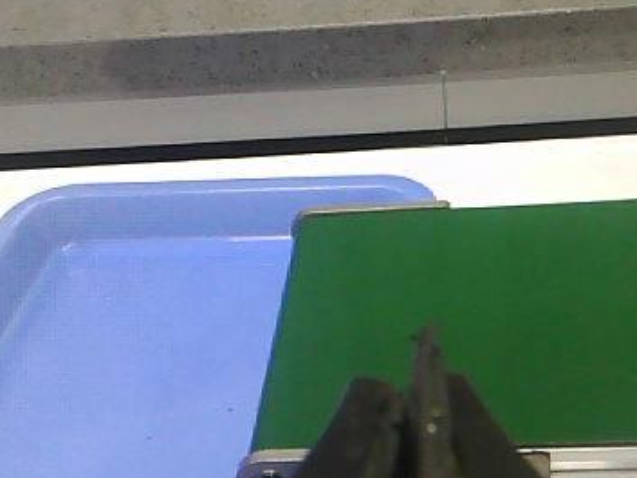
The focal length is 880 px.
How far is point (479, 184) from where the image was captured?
1.884 ft

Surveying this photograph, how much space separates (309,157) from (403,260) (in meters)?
0.227

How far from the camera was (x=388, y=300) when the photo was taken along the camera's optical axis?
0.393 meters

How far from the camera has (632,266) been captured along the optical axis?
0.388m

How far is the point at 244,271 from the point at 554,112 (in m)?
0.241

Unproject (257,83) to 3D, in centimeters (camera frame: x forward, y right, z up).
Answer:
(60.8, -4.1, 10.6)

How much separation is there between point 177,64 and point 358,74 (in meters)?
0.121

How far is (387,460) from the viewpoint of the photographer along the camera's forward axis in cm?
9.6

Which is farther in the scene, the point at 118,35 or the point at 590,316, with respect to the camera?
the point at 118,35

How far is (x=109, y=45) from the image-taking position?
1.973 feet

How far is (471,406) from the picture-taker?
0.103 meters

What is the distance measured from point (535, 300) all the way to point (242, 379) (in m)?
0.161

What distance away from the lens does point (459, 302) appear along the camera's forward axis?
1.269 feet

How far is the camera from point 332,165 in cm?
61.5

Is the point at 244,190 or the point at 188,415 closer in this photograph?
the point at 188,415

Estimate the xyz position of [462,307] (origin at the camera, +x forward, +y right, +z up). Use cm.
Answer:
(38.3, 6.3, -3.0)

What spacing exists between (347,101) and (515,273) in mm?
250

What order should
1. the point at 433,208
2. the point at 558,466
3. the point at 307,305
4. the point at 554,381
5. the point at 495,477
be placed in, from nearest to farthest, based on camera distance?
the point at 495,477 < the point at 558,466 < the point at 554,381 < the point at 307,305 < the point at 433,208

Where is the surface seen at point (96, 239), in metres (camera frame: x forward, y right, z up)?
(0.570, -0.137, 0.000)

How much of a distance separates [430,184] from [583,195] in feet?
0.328

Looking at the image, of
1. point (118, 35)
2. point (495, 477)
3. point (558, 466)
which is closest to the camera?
point (495, 477)

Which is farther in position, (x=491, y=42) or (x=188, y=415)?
(x=491, y=42)

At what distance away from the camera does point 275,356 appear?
37.5 cm
